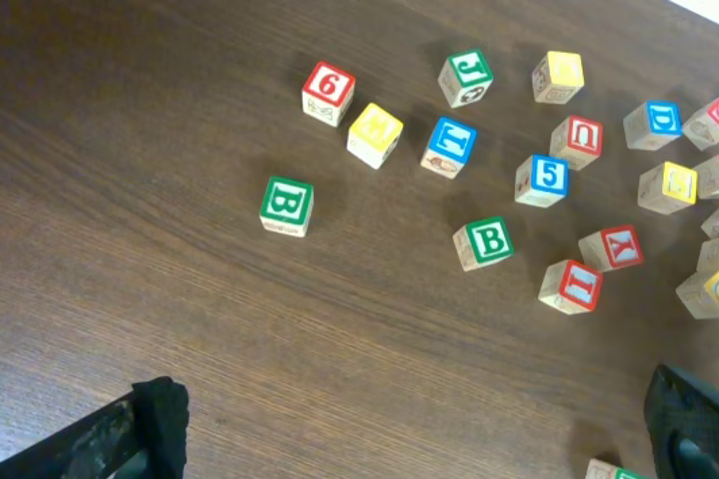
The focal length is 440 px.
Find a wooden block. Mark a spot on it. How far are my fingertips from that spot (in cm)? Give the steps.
Where the fingertips would meet: at (398, 400), depth ≈ 9.5 cm
Wooden block: at (668, 181), depth ≈ 35.8 cm
Forward = object depth - fingertip depth = 35.8 - 9.5 = 26.3 cm
Right of the fingertips ≈ 21.9 cm
Down from the fingertips ≈ -8.5 cm
Straight-line distance = √(forward² + right² + down²) = √(26.3² + 21.9² + (-8.5)²) = 35.3 cm
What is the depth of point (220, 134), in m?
0.334
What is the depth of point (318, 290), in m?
0.318
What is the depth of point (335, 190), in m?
0.339
